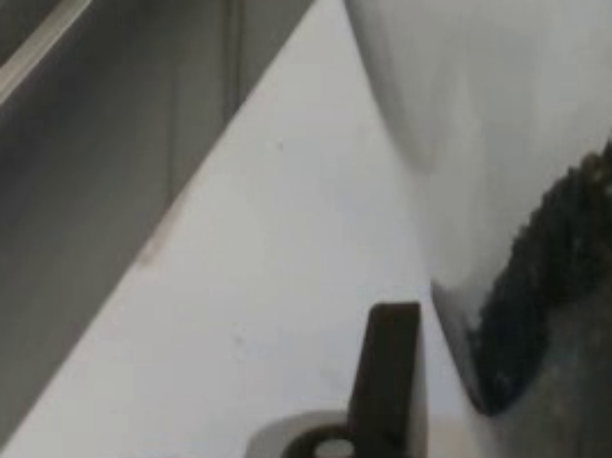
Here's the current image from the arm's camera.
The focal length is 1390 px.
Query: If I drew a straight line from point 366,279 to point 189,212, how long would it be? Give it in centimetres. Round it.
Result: 5 cm.
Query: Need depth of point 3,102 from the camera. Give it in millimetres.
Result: 468 mm.
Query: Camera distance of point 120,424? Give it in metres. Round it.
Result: 0.30 m.
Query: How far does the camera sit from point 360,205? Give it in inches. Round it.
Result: 13 in.
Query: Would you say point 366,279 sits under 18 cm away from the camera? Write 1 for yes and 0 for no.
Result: 0
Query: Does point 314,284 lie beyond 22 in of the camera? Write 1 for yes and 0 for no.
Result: 0
